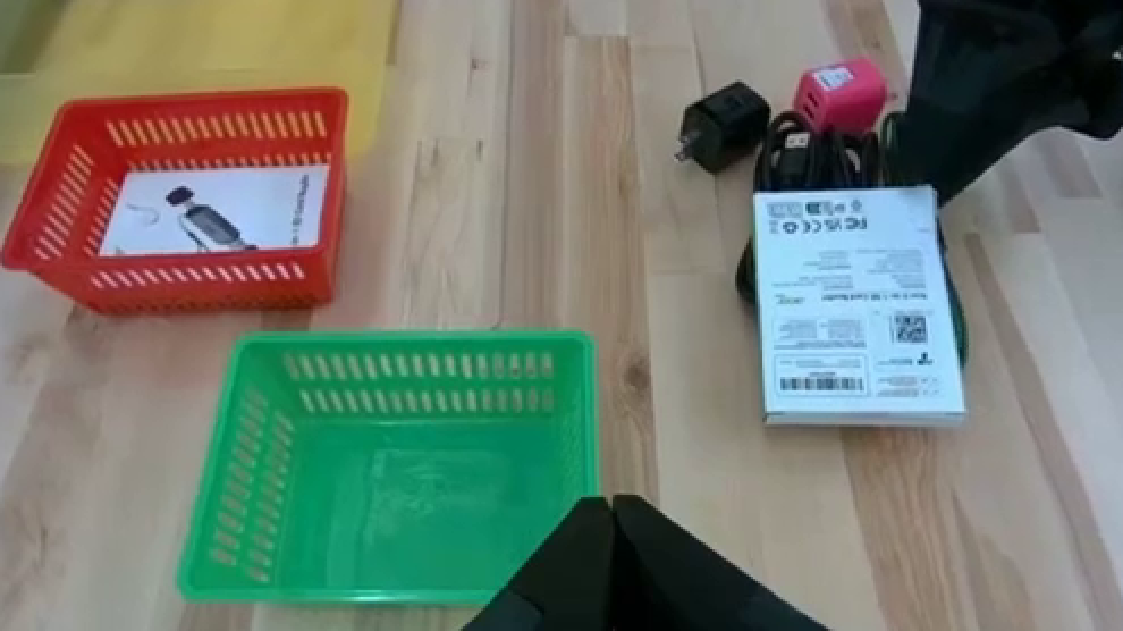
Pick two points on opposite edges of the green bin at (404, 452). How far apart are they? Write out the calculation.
Real size ≈ 15.0 cm
Edge pixels: (205, 468), (597, 468)
Size in pixels = 597 - 205 = 392 px
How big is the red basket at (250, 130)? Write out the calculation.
Real size ≈ 15.1 cm
Edge pixels: (21, 207), (341, 197)
Size in pixels = √((341 - 21)² + (207 - 197)²) = 320 px
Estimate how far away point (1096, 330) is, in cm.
37.4
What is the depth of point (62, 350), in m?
0.38
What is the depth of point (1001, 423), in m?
0.35
